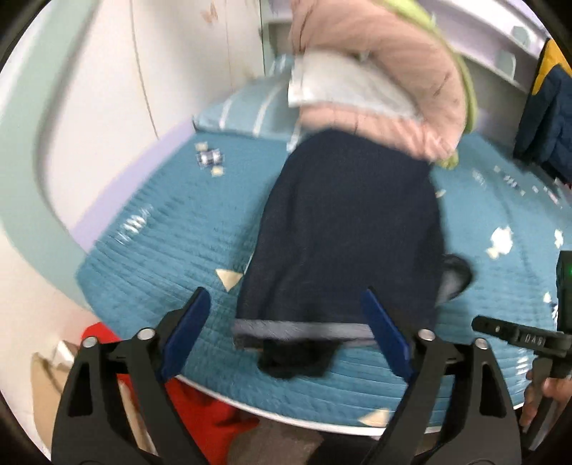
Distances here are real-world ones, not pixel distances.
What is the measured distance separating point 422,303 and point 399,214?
0.108m

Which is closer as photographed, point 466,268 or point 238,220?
point 466,268

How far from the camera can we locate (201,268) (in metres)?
0.309

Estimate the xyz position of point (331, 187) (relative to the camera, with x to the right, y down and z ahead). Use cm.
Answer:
(5.4, -5.0, 24.5)

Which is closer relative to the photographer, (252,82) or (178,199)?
(178,199)

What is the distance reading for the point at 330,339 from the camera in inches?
6.77

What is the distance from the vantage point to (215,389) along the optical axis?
200mm

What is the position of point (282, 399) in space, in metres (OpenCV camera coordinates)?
(-0.002, 0.182, 0.189)

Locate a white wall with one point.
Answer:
[107, 89]

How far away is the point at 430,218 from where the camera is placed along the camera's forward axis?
23.7 cm

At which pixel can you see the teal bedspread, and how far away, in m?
(172, 222), 0.369 m

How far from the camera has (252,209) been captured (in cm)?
37.3

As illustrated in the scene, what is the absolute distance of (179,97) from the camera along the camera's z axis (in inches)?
17.94

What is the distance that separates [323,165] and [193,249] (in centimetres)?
23.3

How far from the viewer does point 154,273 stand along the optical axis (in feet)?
1.002

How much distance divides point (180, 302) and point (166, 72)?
1.688ft

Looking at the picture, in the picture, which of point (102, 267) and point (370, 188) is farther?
point (102, 267)

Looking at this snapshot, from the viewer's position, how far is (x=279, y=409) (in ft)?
0.600

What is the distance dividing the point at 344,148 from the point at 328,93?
22.7 centimetres
